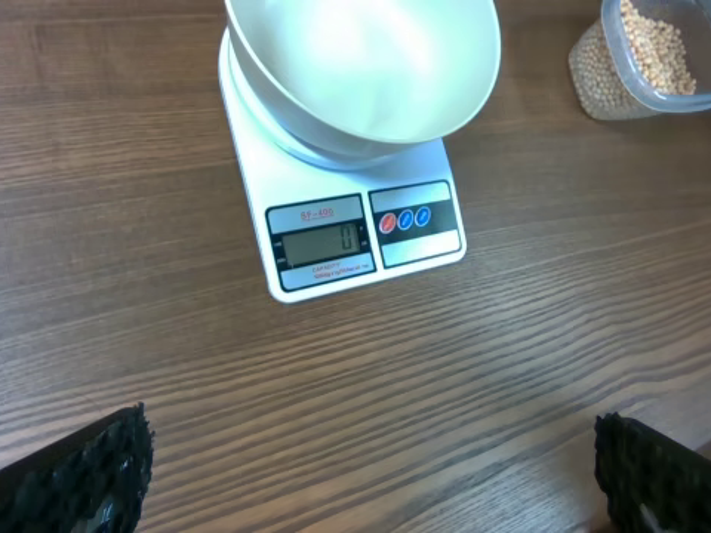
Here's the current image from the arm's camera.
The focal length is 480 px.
the white scale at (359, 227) distance along gripper axis: 23.6 centimeters
the white scale side relative to gripper (left/right): Left
